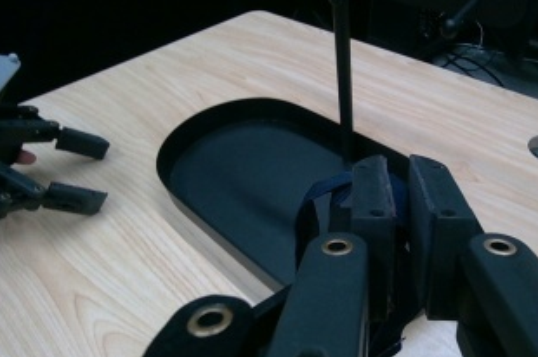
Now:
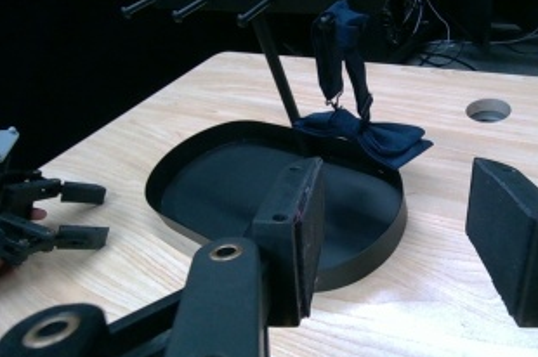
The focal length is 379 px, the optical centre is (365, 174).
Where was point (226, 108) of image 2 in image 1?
[256, 76]
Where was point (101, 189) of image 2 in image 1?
[104, 144]
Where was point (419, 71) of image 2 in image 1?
[477, 85]
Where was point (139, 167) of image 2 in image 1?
[150, 124]
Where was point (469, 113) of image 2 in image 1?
[529, 147]
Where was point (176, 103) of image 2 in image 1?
[200, 57]
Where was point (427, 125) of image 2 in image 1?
[484, 152]
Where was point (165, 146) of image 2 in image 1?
[183, 106]
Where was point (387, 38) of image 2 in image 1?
[419, 30]
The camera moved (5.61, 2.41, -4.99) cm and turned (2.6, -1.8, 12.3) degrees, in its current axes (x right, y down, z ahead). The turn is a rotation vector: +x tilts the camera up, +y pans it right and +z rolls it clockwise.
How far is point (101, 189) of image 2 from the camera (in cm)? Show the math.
Same point in image 1: (104, 144)
Lens distortion: small
With the camera's turn undone = (104, 144) rotated by (-2.6, 1.8, -12.3) degrees = (122, 215)
Shift in y = 215 - 189 = 26 px
Pixels from centre = 215 - 174 = 41 px
Depth = (focal length * move down - pixels from centre * move ahead) / shift = (379 * 2.41 - 41 * (-4.99)) / 26 = (913.39 - (-204.59)) / 26 = 1117.98 / 26 = 43.0 cm
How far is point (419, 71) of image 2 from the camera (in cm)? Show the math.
Same point in image 1: (477, 85)
Lens distortion: small
With the camera's turn undone = (477, 85) rotated by (-2.6, 1.8, -12.3) degrees = (469, 79)
Shift in x = 469 - 419 = 50 px
Pixels from centre = 469 - 365 = 104 px
Depth = (focal length * move right - pixels from centre * move ahead) / shift = (379 * 5.61 - 104 * (-4.99)) / 50 = (2126.19 - (-518.96)) / 50 = 2645.15 / 50 = 52.9 cm
